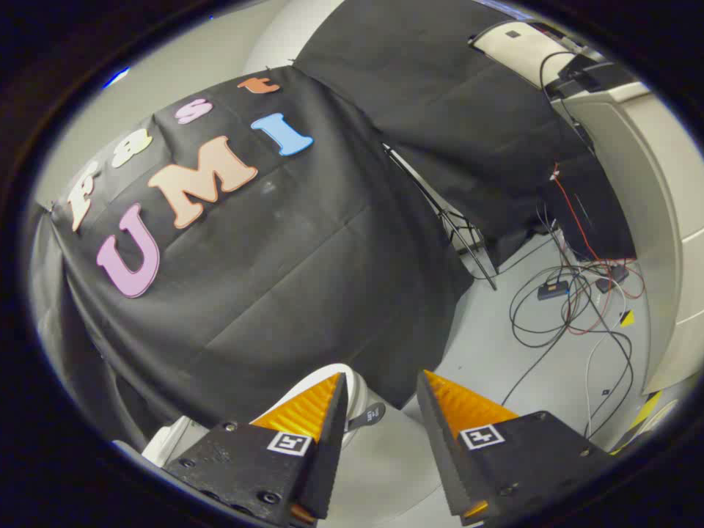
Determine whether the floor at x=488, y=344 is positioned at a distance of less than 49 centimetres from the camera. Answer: no
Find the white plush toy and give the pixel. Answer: not found
